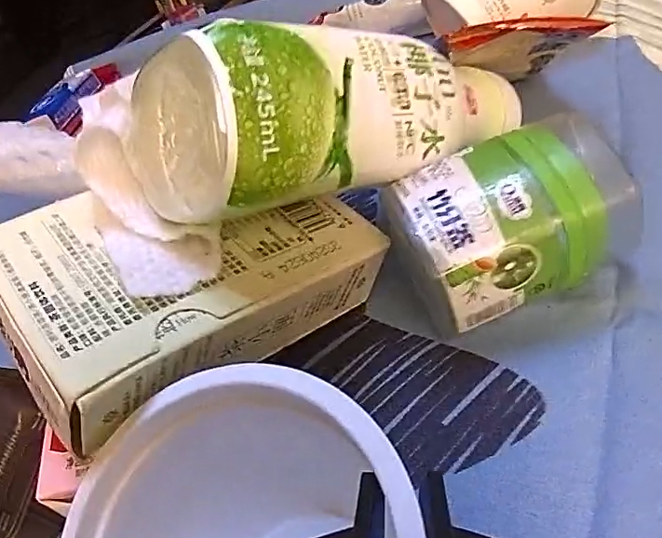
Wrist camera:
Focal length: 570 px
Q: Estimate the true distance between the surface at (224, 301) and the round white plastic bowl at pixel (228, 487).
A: Approximately 49 millimetres.
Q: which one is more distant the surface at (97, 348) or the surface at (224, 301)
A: The surface at (224, 301).
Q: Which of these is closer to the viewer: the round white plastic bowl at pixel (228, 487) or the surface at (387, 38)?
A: The round white plastic bowl at pixel (228, 487).
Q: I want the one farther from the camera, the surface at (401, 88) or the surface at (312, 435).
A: The surface at (401, 88).
